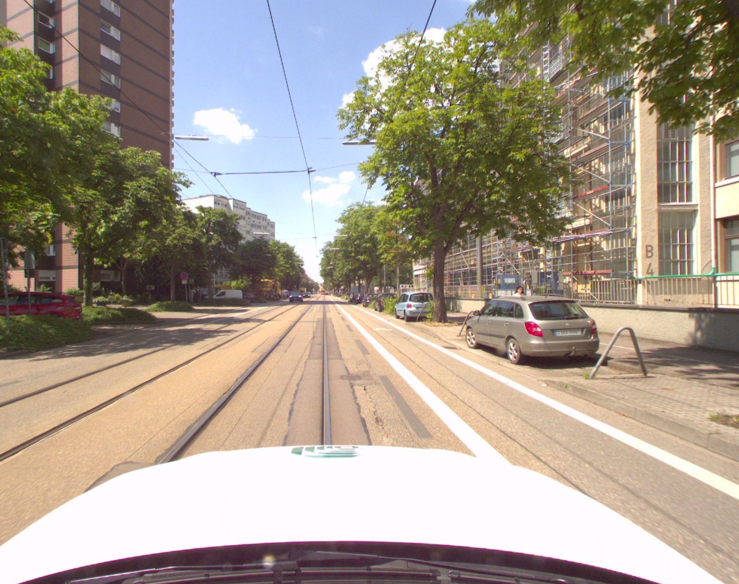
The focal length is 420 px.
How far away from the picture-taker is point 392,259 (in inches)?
1101

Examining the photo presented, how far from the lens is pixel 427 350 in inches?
454

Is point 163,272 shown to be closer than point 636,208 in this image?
No

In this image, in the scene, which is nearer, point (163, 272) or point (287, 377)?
point (287, 377)

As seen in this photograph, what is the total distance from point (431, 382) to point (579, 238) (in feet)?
67.8

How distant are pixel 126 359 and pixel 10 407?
13.5 ft

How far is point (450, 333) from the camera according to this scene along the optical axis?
15208 mm

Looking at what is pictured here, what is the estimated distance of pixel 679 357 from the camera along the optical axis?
379 inches

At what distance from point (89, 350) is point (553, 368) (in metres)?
11.7

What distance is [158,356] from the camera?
965 centimetres

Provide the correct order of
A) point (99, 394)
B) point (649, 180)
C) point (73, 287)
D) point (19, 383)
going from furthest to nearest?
point (73, 287), point (649, 180), point (19, 383), point (99, 394)

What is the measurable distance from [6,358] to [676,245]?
2638 centimetres

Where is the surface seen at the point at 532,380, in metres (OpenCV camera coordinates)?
(2.91, 1.59, 8.07)

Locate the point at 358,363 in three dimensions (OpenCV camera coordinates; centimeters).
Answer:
(-30, 152, 904)

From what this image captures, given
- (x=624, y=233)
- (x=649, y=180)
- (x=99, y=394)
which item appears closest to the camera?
(x=99, y=394)

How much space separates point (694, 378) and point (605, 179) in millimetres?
19008

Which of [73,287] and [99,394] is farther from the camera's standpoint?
[73,287]

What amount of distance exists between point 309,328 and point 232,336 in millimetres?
4009

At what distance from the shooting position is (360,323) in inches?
818

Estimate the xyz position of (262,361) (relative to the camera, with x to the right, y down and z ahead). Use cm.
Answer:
(-245, 154, 914)

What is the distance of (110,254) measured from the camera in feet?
64.5

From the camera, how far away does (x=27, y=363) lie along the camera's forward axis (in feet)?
29.1

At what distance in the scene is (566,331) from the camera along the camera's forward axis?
9.33 metres
